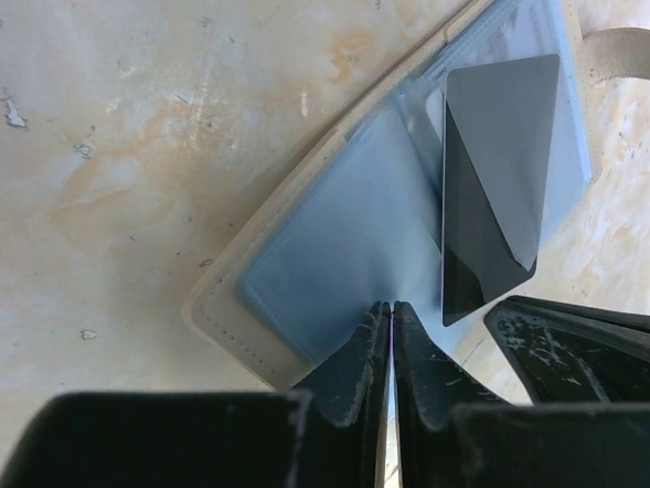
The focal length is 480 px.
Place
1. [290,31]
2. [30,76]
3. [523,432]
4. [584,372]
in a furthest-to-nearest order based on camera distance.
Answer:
[584,372] > [290,31] > [30,76] > [523,432]

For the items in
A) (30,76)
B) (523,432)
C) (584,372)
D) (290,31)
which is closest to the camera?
(523,432)

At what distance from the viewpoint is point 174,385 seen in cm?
12.5

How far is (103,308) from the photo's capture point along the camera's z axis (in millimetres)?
110

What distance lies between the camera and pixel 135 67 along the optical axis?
3.87 inches

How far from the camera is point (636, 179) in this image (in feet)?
0.762

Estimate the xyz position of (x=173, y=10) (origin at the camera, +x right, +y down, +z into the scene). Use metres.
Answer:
(-0.029, -0.046, 0.099)

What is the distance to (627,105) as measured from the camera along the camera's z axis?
204 mm

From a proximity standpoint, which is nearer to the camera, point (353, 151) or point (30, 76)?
point (30, 76)

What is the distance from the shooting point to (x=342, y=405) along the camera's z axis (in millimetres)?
71

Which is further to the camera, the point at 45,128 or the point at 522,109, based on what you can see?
the point at 522,109

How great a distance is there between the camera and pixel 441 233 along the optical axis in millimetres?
147

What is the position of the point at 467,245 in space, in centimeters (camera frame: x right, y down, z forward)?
(4.7, 0.1, 15.4)

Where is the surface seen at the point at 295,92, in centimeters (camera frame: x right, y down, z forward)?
(-0.7, -3.7, 11.7)

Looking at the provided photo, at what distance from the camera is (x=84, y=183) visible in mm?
100

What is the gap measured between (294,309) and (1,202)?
0.216 feet

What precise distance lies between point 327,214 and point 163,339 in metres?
0.050

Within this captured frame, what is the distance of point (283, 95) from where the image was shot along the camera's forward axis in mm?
116

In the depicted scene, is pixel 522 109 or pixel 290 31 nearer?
pixel 290 31

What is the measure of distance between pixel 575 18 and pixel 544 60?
0.033 m
